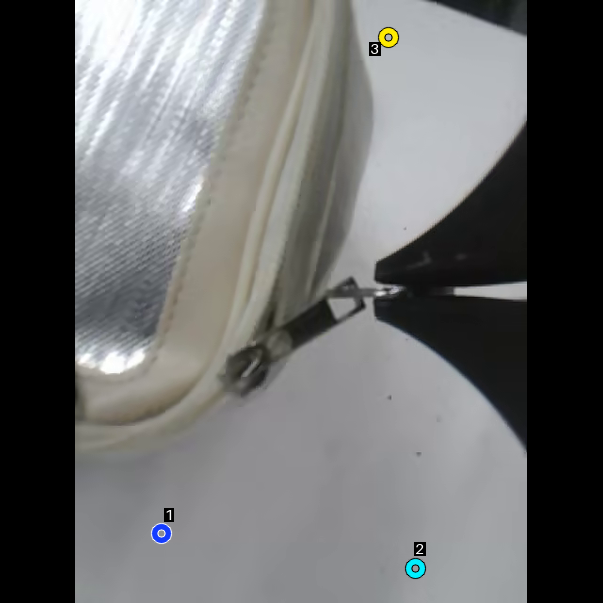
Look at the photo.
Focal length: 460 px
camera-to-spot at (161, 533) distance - 0.230 m
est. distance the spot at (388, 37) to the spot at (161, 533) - 0.271 m
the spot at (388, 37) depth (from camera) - 0.234 m
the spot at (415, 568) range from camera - 0.218 m
